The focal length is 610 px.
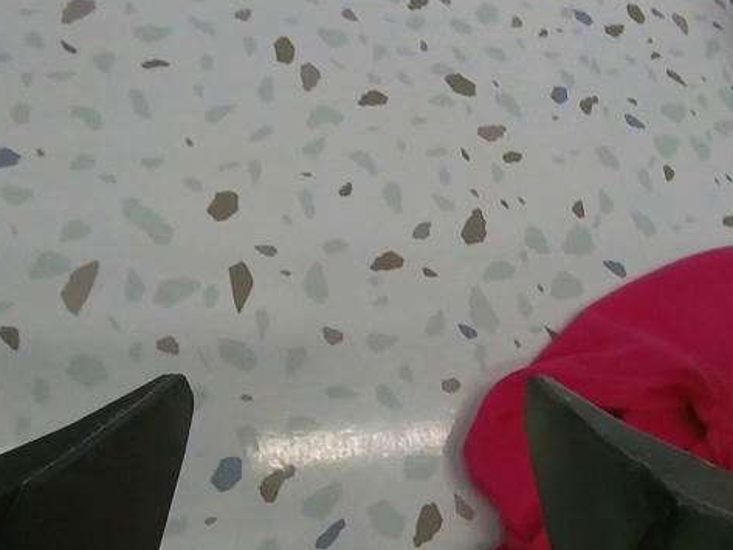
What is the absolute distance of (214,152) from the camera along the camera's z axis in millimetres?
329

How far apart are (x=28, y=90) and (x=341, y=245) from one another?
18.1cm

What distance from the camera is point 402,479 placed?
28.4 cm

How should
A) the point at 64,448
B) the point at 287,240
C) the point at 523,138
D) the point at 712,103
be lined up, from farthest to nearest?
the point at 712,103 > the point at 523,138 > the point at 287,240 > the point at 64,448

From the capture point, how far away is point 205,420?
0.28 metres

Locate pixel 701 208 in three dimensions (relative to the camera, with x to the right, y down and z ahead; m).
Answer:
(0.222, -0.044, 0.392)

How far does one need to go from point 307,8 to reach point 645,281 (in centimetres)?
26.6

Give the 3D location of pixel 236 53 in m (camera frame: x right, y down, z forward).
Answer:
(-0.076, -0.129, 0.357)

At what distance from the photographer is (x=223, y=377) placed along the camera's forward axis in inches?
11.21

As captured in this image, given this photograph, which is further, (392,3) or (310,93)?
(392,3)

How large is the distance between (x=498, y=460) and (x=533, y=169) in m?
0.18

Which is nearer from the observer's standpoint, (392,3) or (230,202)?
(230,202)

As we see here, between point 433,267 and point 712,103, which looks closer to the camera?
point 433,267

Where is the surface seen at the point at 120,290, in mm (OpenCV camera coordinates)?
(-117, 7, 290)

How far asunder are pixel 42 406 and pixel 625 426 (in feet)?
0.81

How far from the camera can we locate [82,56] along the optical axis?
1.097ft

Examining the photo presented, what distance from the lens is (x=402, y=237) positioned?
334 millimetres

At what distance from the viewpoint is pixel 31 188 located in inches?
11.80

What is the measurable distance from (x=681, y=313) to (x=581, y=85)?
0.17m

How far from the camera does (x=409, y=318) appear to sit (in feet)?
1.04

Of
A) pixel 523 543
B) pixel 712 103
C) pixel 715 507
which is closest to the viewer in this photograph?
pixel 715 507

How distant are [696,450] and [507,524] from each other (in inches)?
4.49

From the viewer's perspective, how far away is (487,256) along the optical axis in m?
0.34
